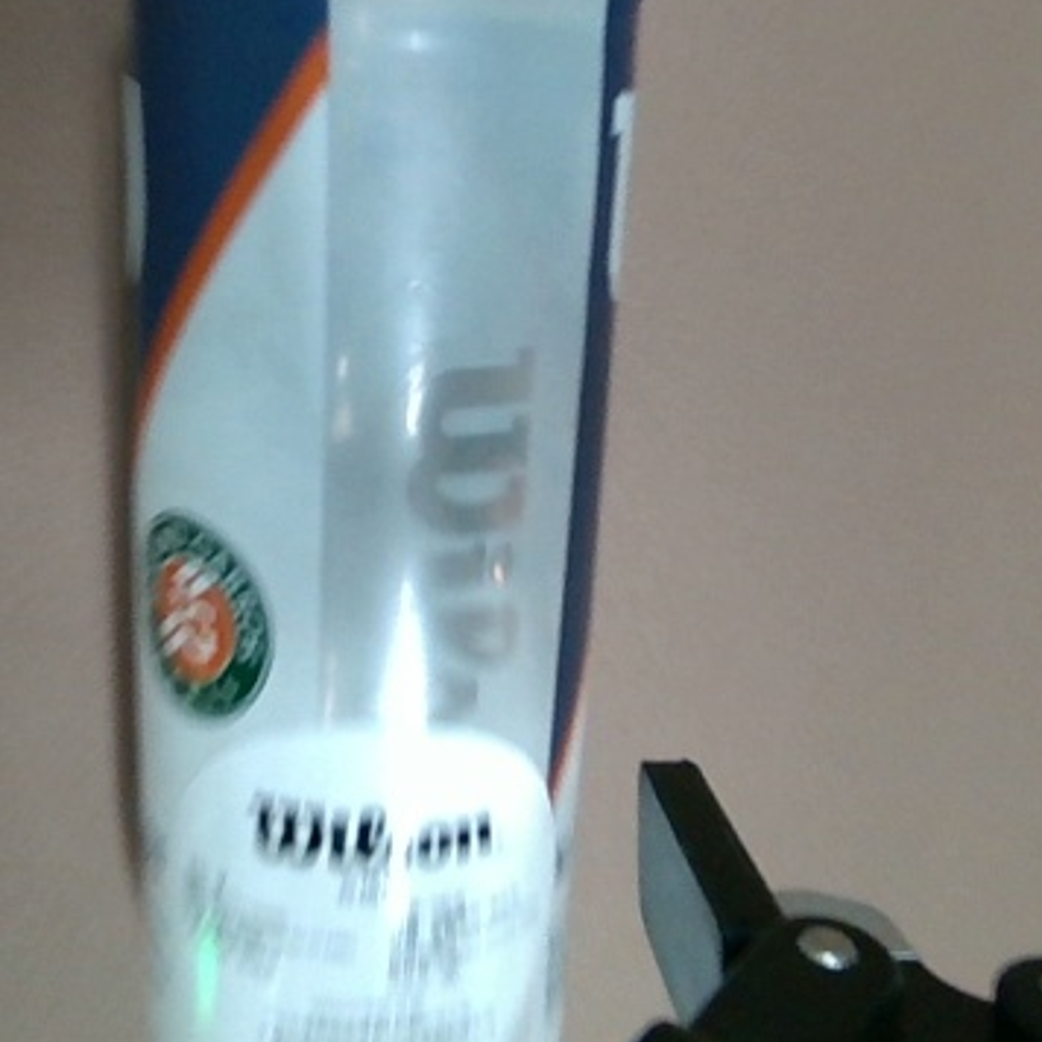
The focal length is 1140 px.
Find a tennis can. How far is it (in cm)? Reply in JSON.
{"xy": [376, 428], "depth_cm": 14.3}
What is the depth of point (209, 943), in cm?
16.6
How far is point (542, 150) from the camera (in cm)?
14.3
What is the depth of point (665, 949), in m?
0.13
